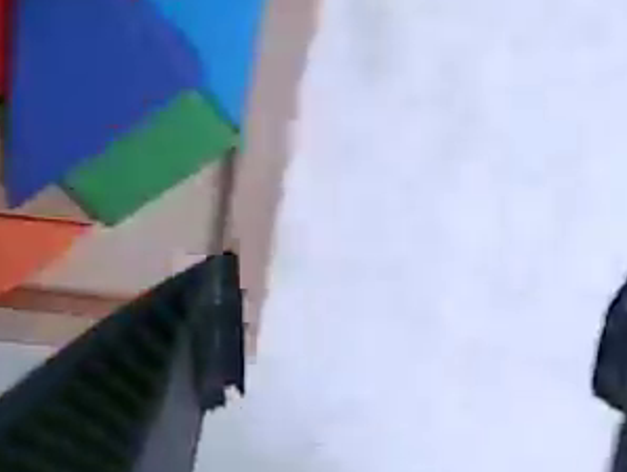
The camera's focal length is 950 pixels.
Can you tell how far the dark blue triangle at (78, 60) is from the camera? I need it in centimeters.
16.4 cm
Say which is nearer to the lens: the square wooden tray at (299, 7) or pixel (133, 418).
pixel (133, 418)
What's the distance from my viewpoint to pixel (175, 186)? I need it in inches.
7.7 in
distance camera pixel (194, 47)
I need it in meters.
0.172 m
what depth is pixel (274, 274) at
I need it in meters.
0.213 m
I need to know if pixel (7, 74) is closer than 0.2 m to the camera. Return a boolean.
true
